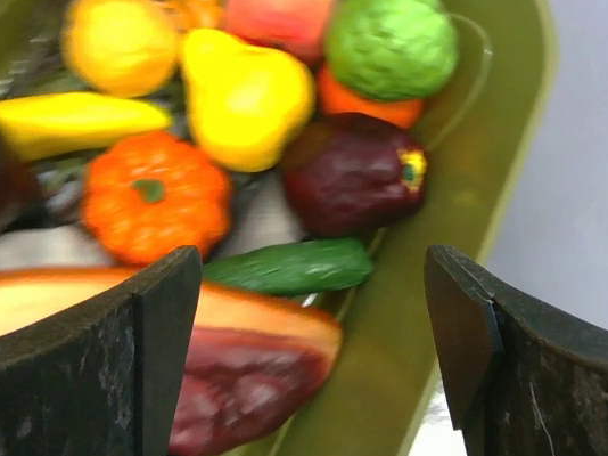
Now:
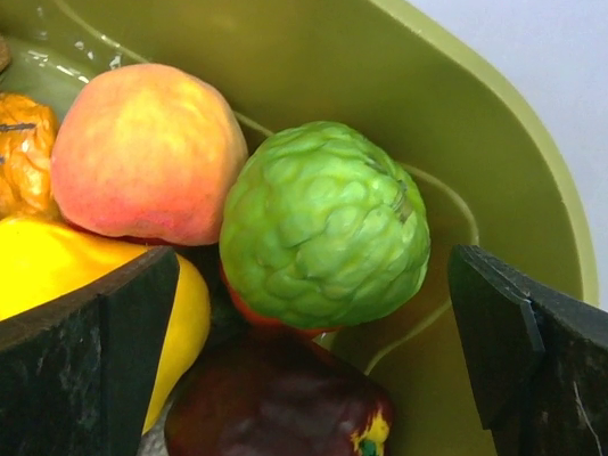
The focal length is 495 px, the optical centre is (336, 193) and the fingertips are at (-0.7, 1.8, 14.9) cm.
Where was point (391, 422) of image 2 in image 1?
[425, 163]
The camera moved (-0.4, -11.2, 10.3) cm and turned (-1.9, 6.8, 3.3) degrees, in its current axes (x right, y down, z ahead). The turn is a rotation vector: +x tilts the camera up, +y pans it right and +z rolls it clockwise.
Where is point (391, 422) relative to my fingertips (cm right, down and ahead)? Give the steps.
Match in image 1: (425, 163)
Lens distortion: small
With the camera's turn undone = (425, 163) rotated by (1.9, -6.8, -3.3) degrees = (363, 144)
Parallax in y = 144 - 422 = -278 px
Pixels from centre = 144 - 193 = -49 px
Depth = (focal length · move down - pixels from centre · move ahead) / parallax = (495 · (-11.2) - (-49) · 10.3) / (-278) = (-5544 - (-504.7)) / (-278) = -5039.3 / (-278) = 18.1 cm
Right of the camera = (x - centre x) · depth / focal length = (391 - 336) · 18.1 / 495 = 2.0 cm
Down from the camera = (y - centre y) · depth / focal length = (422 - 193) · 18.1 / 495 = 8.4 cm
From the fingertips = (right, down, depth) - fingertips = (2.0, 8.4, 18.1) - (-0.7, 1.8, 14.9) = (2.7, 6.6, 3.2) cm
If I closed now, would that point be between the fingertips? no
